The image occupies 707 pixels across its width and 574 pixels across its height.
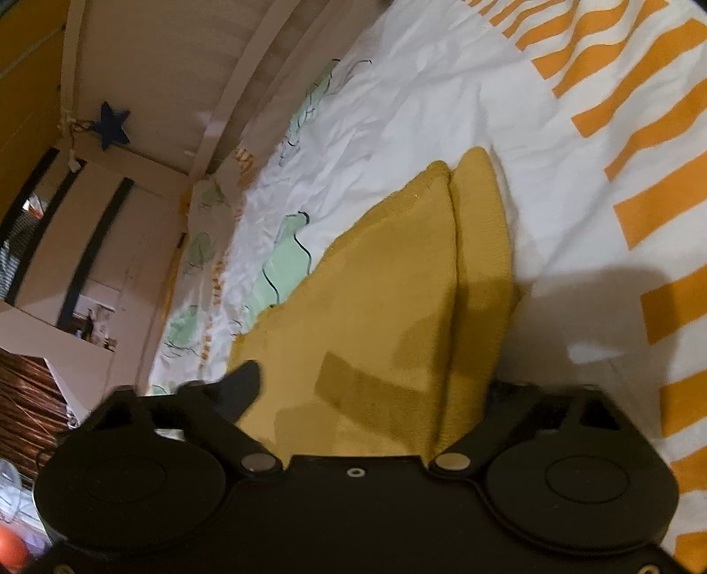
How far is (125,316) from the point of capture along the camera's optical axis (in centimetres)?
101.0

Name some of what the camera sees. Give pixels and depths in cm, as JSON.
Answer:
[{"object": "headboard rail", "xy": [248, 75], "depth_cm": 87.0}, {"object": "cupboard", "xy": [111, 247], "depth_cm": 104.1}, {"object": "blue star", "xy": [113, 126], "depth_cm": 98.9}]

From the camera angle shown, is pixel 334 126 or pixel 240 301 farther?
pixel 240 301

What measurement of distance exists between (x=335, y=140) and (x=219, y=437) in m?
0.376

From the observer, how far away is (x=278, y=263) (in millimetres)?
366

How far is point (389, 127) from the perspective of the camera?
0.805 feet

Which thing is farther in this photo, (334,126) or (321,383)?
(334,126)

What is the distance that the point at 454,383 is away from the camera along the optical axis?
119 millimetres

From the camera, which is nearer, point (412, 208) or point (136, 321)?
point (412, 208)

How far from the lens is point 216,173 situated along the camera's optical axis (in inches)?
45.10

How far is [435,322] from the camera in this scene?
136mm

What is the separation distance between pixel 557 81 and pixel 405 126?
0.412 ft

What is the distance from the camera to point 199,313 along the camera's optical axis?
853 mm

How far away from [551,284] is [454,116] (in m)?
0.129

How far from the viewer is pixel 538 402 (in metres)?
0.076

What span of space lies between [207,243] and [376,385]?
3.071 feet

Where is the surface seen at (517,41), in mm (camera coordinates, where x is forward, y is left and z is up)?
(143, -99, 155)

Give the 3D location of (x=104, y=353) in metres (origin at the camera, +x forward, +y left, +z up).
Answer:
(0.912, 0.900, -0.224)
